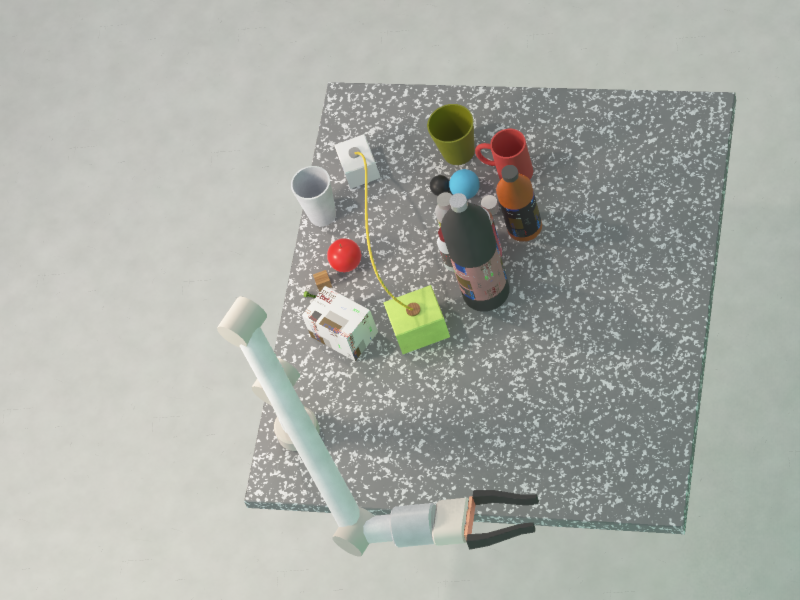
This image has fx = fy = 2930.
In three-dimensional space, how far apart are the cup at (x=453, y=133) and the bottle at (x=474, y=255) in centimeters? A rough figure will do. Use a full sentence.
The segment joining the cup at (x=453, y=133) and the bottle at (x=474, y=255) has a length of 43 centimeters.
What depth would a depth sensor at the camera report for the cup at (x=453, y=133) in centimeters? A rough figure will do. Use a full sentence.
From where the picture was taken, the cup at (x=453, y=133) is about 555 centimeters away.
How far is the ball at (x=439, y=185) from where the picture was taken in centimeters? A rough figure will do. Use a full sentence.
Relative to the camera, the ball at (x=439, y=185) sits at a depth of 547 centimeters.
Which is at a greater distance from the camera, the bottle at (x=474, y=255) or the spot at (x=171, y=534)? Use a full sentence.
As for the bottle at (x=474, y=255) and the spot at (x=171, y=534), the farther away is the spot at (x=171, y=534).
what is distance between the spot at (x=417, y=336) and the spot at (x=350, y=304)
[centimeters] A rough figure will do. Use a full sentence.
The estimated distance from the spot at (x=350, y=304) to the spot at (x=417, y=336) is 14 centimeters.
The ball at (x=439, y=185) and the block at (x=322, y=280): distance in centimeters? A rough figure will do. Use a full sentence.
A string stretched from the ball at (x=439, y=185) to the block at (x=322, y=280) would measure 28 centimeters.
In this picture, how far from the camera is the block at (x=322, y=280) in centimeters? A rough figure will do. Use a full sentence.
The z-distance from the camera to the block at (x=322, y=280) is 543 centimeters.
